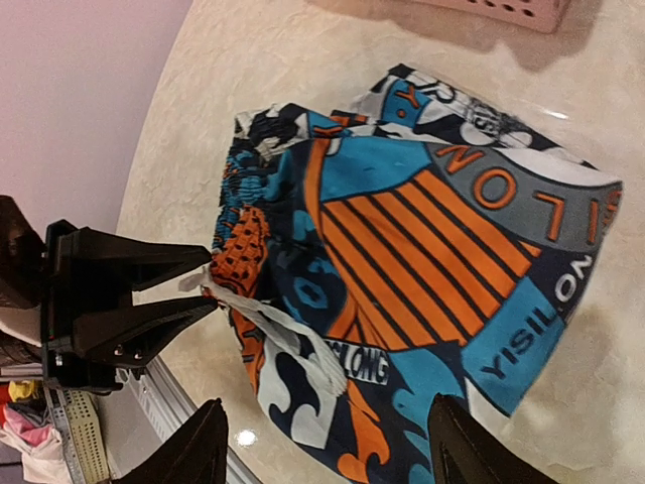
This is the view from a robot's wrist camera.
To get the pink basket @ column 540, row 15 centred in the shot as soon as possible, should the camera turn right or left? right
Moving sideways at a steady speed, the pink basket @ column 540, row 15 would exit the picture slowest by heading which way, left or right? left
